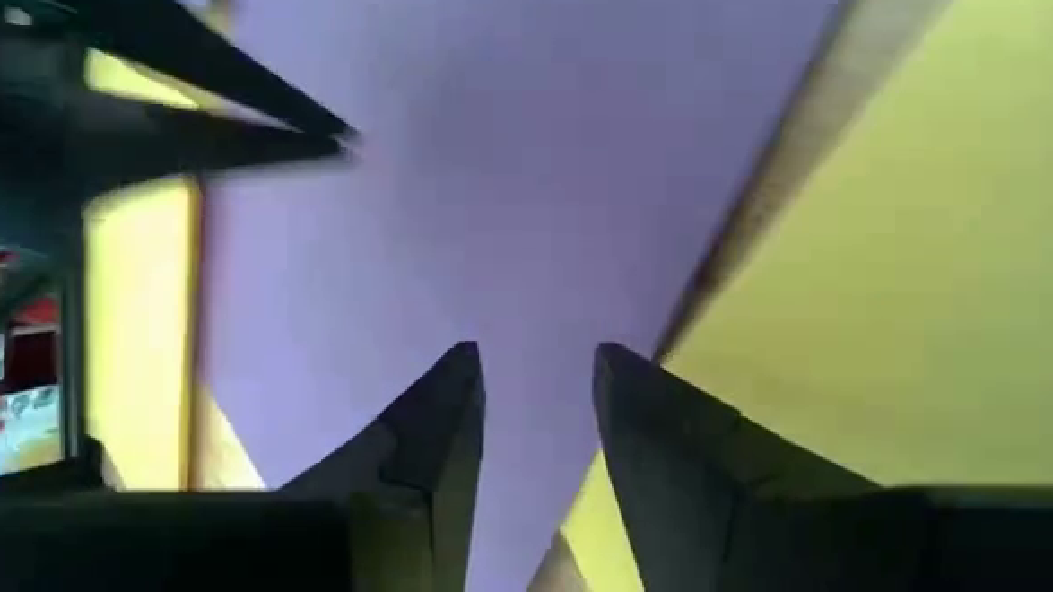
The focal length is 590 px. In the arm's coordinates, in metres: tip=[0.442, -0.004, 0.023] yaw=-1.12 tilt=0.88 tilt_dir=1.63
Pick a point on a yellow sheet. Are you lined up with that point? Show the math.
Yellow sheet: pixel (878, 339)
Where the gripper would land if lowered vertically: (627, 355)
Error right in the picture ≈ 0.046 m
Error up in the picture ≈ 0.009 m
Picture right, in the arm's axes = (cos(yaw), sin(yaw)) = (cos(-1.12), sin(-1.12)) = (0.436, -0.900)
Picture up, in the arm's axes = (-sin(yaw), cos(yaw)) = (0.900, 0.436)
Move = error right × picture right + error up × picture up = 0.046 × (0.436, -0.900) + 0.009 × (0.900, 0.436) = (0.028, -0.037) m
New position = tip + move = (0.442, -0.004) + (0.028, -0.037) = (0.470, -0.041) m
Distance to move = √(0.028² + (-0.037)²) = 0.046 m
Lined up (within 0.02 m)? 0.046 ≥ 0.02, so no
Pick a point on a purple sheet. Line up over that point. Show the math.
Purple sheet: pixel (562, 79)
Where the gripper would land if lowered vertically: (627, 355)
Error right in the picture ≈ -0.017 m
Error up in the picture ≈ 0.061 m
Picture right, in the arm's axes = (cos(yaw), sin(yaw)) = (cos(-1.12), sin(-1.12)) = (0.436, -0.900)
Picture up, in the arm's axes = (-sin(yaw), cos(yaw)) = (0.900, 0.436)
Move = error right × picture right + error up × picture up = -0.017 × (0.436, -0.900) + 0.061 × (0.900, 0.436) = (0.047, 0.042) m
New position = tip + move = (0.442, -0.004) + (0.047, 0.042) = (0.489, 0.038) m
Distance to move = √(0.047² + 0.042²) = 0.063 m
Lined up before moving (within 0.02 m)? 0.063 ≥ 0.02, so no
